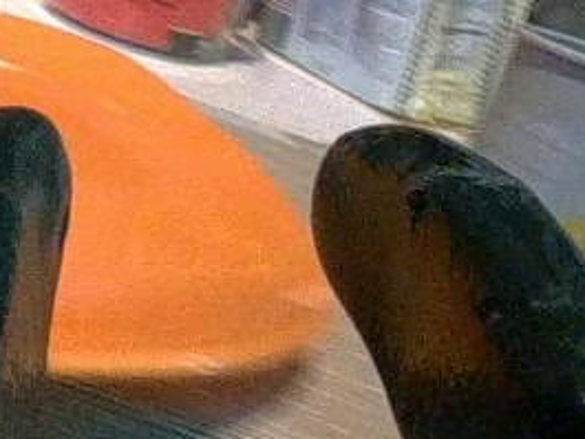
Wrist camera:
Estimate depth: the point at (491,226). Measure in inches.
3.1
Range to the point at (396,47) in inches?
18.9
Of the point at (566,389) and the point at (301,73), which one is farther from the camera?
point at (301,73)
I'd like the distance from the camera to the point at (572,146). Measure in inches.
9.7
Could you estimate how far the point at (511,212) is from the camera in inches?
3.1
